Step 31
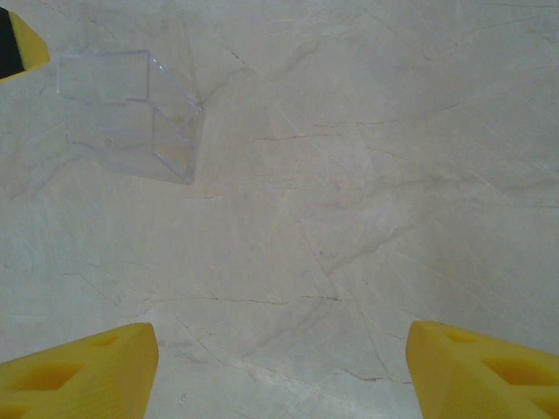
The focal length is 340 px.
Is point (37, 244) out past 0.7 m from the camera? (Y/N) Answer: N
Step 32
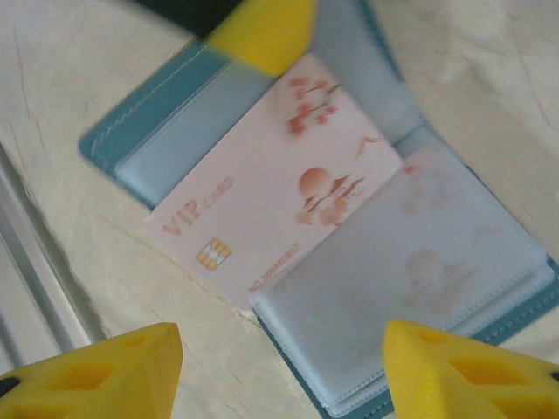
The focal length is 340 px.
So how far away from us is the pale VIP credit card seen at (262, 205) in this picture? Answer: 0.124 m
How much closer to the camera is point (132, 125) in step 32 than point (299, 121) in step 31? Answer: 0.134 m
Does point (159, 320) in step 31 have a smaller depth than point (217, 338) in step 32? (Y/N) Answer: N
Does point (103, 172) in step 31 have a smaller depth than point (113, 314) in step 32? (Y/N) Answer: N
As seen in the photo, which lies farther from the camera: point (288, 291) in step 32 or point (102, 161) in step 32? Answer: point (288, 291) in step 32
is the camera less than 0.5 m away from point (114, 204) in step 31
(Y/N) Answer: Y
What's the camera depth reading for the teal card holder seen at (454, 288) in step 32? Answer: 0.123 m
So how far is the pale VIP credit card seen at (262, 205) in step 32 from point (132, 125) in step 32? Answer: 0.051 m
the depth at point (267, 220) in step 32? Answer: 0.126 m
